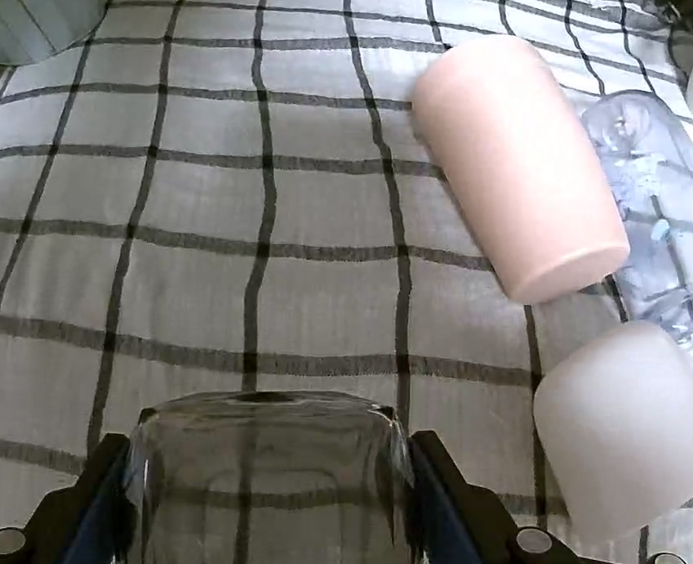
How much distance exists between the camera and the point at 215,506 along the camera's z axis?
82mm

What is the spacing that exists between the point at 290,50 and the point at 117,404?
23.1cm

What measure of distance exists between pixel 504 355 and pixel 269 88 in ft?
0.619

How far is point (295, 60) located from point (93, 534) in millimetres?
280

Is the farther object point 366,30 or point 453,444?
point 366,30

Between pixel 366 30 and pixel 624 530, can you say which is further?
pixel 366 30

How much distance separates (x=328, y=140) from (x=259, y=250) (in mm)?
76

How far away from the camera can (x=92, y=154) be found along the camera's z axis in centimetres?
23.6

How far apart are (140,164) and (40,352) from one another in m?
0.107

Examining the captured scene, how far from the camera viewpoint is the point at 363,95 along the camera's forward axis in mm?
275

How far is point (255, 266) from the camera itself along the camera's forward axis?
0.698 feet

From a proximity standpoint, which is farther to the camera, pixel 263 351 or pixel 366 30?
pixel 366 30

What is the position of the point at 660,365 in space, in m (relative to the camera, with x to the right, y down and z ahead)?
(0.108, 0.026, 0.145)

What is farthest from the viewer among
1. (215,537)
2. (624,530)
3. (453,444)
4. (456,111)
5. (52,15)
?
(52,15)

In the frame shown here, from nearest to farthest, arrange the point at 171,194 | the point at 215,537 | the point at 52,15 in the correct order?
the point at 215,537 → the point at 171,194 → the point at 52,15

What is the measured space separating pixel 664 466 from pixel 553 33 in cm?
33.8

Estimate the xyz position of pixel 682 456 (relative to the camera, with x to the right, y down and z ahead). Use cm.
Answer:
(11.0, 5.2, 12.7)

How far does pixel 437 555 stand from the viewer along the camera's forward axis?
0.282 ft

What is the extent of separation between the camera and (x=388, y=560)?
8.3 cm

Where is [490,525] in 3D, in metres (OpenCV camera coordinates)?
(0.026, 0.041, 0.078)

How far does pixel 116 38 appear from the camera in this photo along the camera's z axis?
0.289m

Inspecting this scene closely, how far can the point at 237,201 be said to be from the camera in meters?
0.229

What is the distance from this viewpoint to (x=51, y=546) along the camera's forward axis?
0.202 feet
